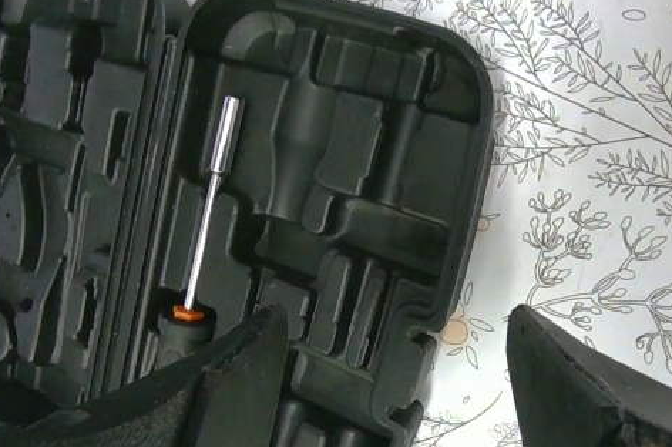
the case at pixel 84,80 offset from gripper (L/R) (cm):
left by 15.6
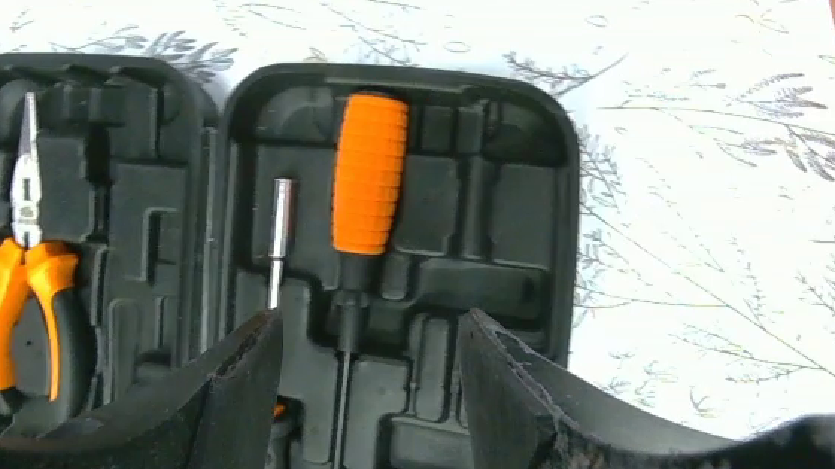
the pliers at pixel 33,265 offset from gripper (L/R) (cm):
left by 16.3
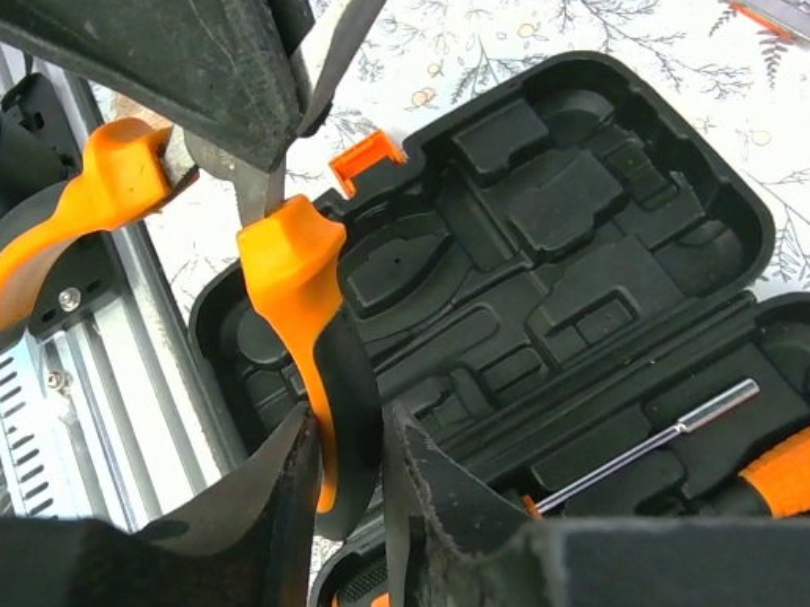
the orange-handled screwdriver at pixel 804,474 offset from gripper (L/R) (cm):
right by 16.7
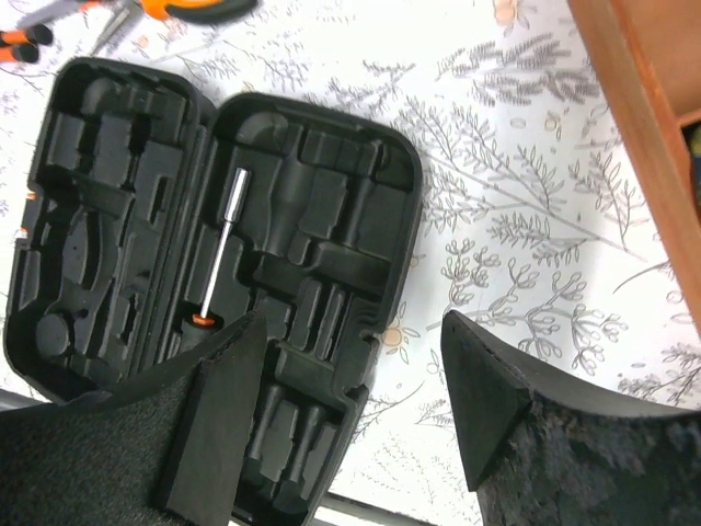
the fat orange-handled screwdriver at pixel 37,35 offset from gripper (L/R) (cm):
left by 26.5
